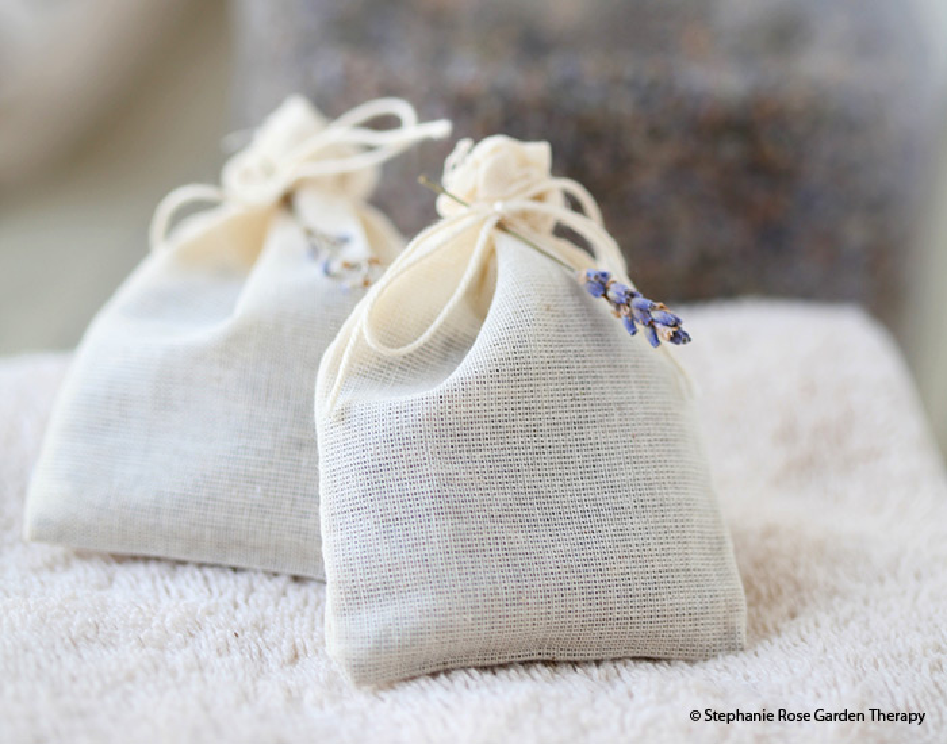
Q: Can you tell me whether the linen drawstring bag @ (516, 449) or point (897, 448) is closer to the camera?
A: linen drawstring bag @ (516, 449)
Q: what is distance of the dried lavender sprig @ (605, 287) to the camera
Give it in cm. A rough figure will do.
A: 28
Q: Is point (217, 595) in front of point (854, 403), as seen from the camera? True or false?
A: True.
Q: Based on this photo, what's the distance between the linen drawstring bag @ (516, 449) and point (854, 403) in cm? A rough figure will do.
A: 14
Q: Find out if point (568, 571) is farther than 45 cm from the camera
True or false?
A: False.
Q: Can you estimate how far point (568, 571) is from the dried lavender sprig @ (605, 287) in cm? A rough figure will do.
A: 5
